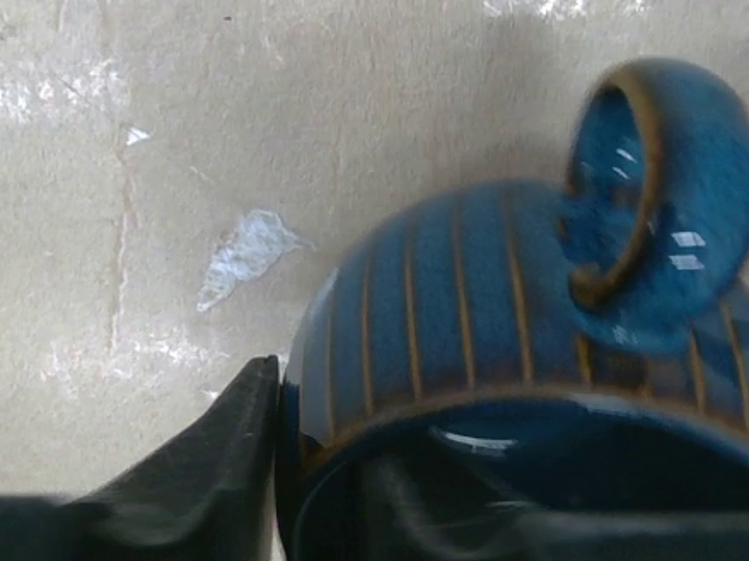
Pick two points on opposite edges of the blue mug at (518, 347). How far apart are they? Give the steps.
Actual span ≈ 6.4 cm
Edge pixels: (284, 414), (740, 284)
Span in the image = √((740 − 284)² + (414 − 284)²) = 474 px
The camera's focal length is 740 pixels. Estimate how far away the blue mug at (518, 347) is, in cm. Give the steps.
Depth = focal length × actual span ÷ span in the image = 740 × 6.4 ÷ 474 = 10.0 cm
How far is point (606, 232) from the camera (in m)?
0.096
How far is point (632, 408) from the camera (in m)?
0.088
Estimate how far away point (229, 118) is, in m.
0.153
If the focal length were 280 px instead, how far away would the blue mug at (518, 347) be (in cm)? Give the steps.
Depth = focal length × actual span ÷ span in the image = 280 × 6.4 ÷ 474 = 3.8 cm
